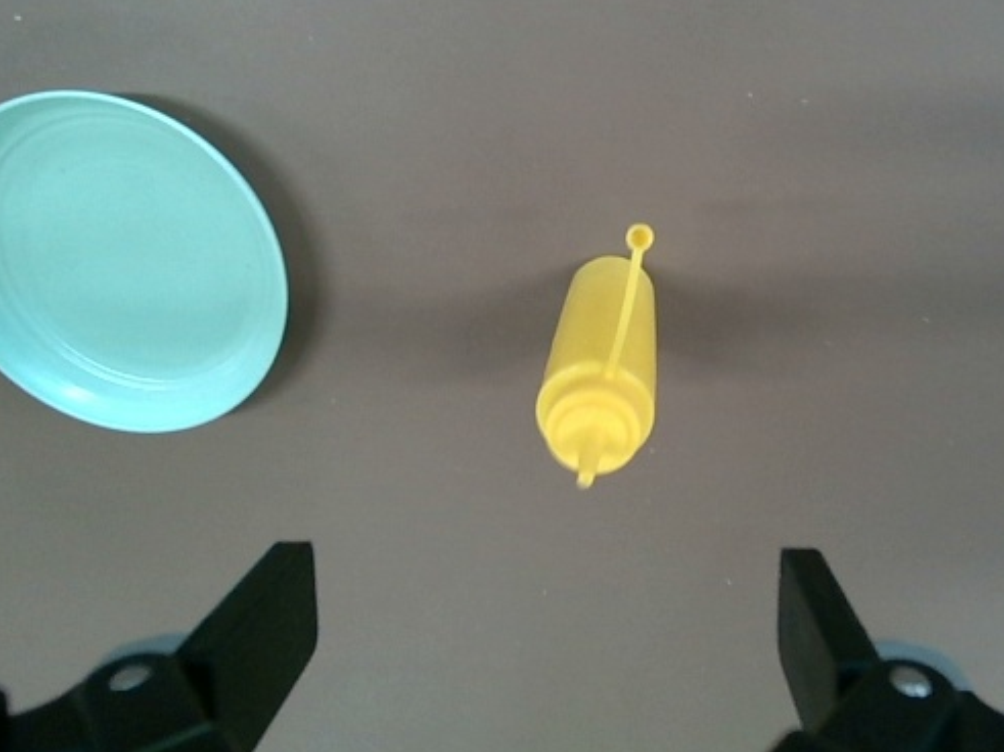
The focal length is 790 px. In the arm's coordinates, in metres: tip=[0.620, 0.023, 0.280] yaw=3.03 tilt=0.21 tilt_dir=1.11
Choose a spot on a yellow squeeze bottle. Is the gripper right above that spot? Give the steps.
Yellow squeeze bottle: at (598, 385)
Spot straight below the gripper: (617, 225)
Offset right in the image: about -0.001 m
Offset up in the image: about -0.027 m
Image right, in the arm's axes = (cos(yaw), sin(yaw)) = (cos(3.03), sin(3.03)) = (-0.994, 0.111)
Image up, in the arm's axes = (-sin(yaw), cos(yaw)) = (-0.111, -0.994)
Move = offset right * image right + offset up * image up = -0.001 * (-0.994, 0.111) + (-0.027) * (-0.111, -0.994) = (0.004, 0.027) m
Target = tip + move = (0.620, 0.023) + (0.004, 0.027) = (0.624, 0.050) m
Length of the move = sqrt(0.004^2 + 0.027^2) = 0.027 m
Lined up (within 0.02 m)? 0.027 >= 0.02, so no
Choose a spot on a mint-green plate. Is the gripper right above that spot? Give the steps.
Mint-green plate: at (117, 278)
Spot straight below the gripper: (617, 225)
Offset right in the image: about -0.290 m
Offset up in the image: about -0.029 m
Image right, in the arm's axes = (cos(yaw), sin(yaw)) = (cos(3.03), sin(3.03)) = (-0.994, 0.111)
Image up, in the arm's axes = (-sin(yaw), cos(yaw)) = (-0.111, -0.994)
Move = offset right * image right + offset up * image up = -0.290 * (-0.994, 0.111) + (-0.029) * (-0.111, -0.994) = (0.291, -0.003) m
Target = tip + move = (0.620, 0.023) + (0.291, -0.003) = (0.911, 0.020) m
Length of the move = sqrt(0.291^2 + (-0.003)^2) = 0.291 m
Lined up (within 0.02 m)? 0.291 >= 0.02, so no
